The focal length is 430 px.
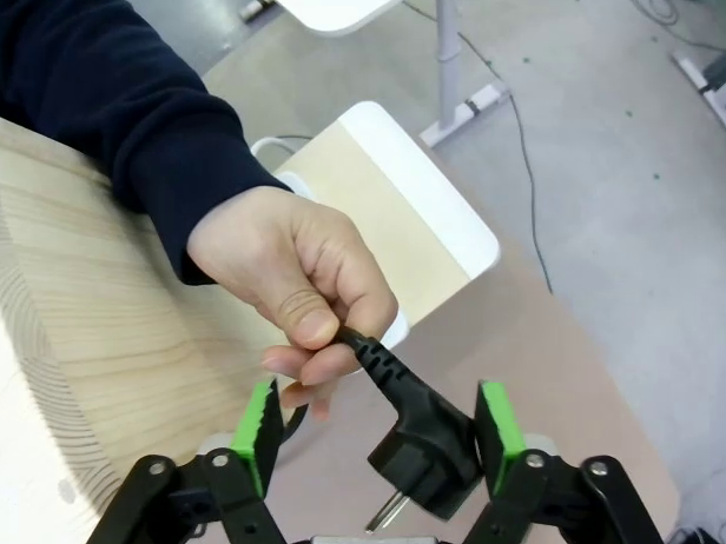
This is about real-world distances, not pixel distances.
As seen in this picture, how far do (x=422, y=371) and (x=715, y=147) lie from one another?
1558 millimetres

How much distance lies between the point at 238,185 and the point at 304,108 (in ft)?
4.514

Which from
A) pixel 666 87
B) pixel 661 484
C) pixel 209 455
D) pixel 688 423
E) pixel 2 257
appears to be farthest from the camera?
pixel 666 87

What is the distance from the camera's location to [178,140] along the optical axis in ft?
0.661

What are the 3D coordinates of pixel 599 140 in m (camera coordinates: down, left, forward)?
(-0.444, -0.795, 1.238)

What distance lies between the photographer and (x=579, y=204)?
1.230 m

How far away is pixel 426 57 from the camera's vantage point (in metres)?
1.387

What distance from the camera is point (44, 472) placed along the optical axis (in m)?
0.096

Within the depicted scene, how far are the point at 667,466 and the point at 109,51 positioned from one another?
5.484 ft

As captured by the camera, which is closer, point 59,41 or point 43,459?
point 43,459

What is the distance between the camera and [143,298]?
194 mm

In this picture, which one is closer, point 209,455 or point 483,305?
point 209,455

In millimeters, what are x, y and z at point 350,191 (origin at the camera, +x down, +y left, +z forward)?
(-75, 11, 390)

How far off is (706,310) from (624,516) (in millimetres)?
1516

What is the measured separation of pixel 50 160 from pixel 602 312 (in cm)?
137.0

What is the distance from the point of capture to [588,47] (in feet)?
4.197

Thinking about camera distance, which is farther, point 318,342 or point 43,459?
point 318,342

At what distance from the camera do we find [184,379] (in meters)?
0.183

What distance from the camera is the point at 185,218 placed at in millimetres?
195

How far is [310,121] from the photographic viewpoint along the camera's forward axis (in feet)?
4.737

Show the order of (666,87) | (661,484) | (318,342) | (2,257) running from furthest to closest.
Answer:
1. (666,87)
2. (661,484)
3. (318,342)
4. (2,257)

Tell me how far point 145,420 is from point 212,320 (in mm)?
110

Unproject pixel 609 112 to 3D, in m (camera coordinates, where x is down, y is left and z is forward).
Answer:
(-0.558, -0.859, 1.240)
